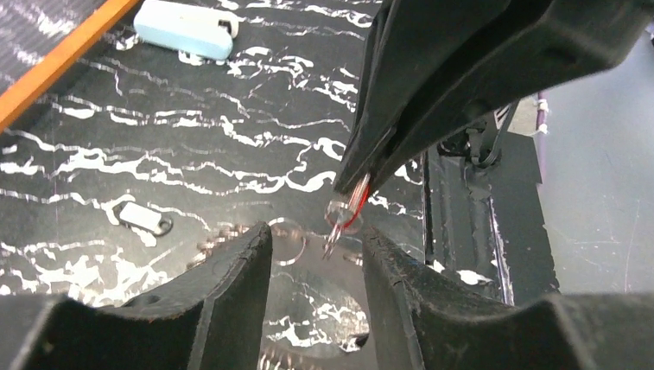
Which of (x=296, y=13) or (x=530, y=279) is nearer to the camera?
(x=530, y=279)

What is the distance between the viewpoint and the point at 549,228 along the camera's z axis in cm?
37.1

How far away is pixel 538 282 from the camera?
0.34 m

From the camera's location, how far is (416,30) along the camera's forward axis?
0.320 feet

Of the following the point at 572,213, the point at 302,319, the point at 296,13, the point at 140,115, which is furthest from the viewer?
the point at 296,13

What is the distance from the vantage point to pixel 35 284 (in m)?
0.27

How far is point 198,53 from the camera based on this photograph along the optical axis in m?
0.41

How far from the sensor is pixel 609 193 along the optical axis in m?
0.41

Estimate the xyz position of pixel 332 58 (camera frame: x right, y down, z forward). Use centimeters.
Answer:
(0.6, -15.1, 44.7)

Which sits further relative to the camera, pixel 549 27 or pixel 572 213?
pixel 572 213

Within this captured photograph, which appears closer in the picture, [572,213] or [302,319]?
[302,319]

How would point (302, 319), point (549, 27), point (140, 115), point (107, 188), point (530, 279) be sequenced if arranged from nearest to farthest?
point (549, 27) → point (302, 319) → point (107, 188) → point (530, 279) → point (140, 115)

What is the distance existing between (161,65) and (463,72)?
0.38m

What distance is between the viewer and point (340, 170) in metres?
0.17

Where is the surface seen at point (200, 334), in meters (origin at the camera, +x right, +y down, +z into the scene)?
(-0.022, 0.025, 0.063)

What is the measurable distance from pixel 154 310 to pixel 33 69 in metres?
0.39

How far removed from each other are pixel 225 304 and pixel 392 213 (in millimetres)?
284

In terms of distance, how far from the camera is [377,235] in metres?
0.13

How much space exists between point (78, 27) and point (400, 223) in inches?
15.97

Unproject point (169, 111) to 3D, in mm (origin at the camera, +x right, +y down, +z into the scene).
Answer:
(-156, -72, 368)

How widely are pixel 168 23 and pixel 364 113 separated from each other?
34.7 centimetres

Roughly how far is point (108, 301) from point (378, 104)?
25.7 centimetres

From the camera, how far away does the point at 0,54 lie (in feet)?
1.20
